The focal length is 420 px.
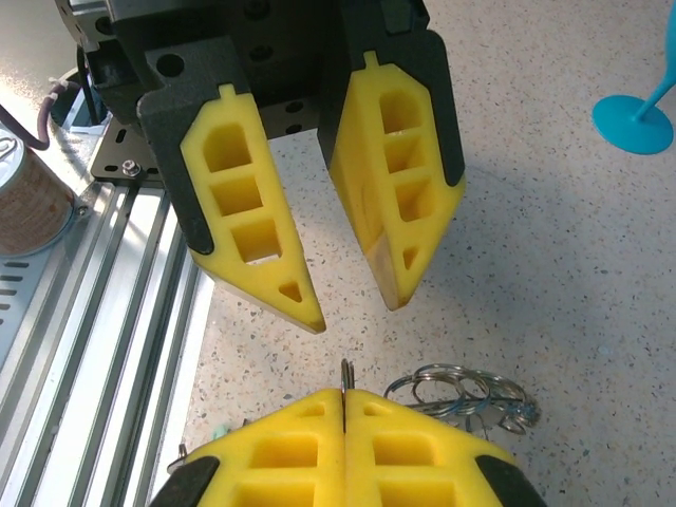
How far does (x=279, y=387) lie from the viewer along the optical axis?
0.271 m

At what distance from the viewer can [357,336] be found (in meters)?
0.288

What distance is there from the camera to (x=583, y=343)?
0.955ft

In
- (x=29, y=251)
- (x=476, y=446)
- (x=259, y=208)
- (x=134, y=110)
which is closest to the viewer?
(x=476, y=446)

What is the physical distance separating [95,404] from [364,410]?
0.827 ft

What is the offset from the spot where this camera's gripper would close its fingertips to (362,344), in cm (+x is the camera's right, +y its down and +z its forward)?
(1.5, 2.5, 19.2)

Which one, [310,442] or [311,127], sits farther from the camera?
[311,127]

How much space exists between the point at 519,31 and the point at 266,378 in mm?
449

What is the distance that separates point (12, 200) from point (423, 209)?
281 millimetres

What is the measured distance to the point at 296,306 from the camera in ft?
0.341

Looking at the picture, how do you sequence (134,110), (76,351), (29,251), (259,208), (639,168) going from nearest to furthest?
(259,208)
(134,110)
(76,351)
(29,251)
(639,168)

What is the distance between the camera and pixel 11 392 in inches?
10.36

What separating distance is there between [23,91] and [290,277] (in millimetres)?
438

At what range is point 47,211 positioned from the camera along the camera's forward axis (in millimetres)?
293

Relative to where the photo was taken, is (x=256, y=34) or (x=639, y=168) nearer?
(x=256, y=34)

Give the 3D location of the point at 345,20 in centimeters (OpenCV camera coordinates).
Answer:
(0.2, -5.8, 10.0)

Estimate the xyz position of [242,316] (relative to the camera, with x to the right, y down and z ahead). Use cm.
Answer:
(-6.9, 4.1, 29.2)

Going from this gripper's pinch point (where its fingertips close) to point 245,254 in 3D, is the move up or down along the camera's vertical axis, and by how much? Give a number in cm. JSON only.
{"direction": "up", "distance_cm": 3.6}

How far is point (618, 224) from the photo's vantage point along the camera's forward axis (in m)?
0.339

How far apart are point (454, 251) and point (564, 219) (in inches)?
3.99

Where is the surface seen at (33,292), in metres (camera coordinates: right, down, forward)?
(-0.220, 0.025, 0.294)

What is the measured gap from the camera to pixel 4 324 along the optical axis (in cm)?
28.3

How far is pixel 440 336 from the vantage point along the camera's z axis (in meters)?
0.290

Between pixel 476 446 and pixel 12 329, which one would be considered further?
pixel 12 329

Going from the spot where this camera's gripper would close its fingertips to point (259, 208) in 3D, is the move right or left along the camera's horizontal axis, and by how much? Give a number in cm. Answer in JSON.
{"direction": "left", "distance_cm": 2.1}

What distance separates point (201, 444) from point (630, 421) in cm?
27.6

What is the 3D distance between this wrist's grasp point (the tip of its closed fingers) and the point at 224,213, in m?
0.056
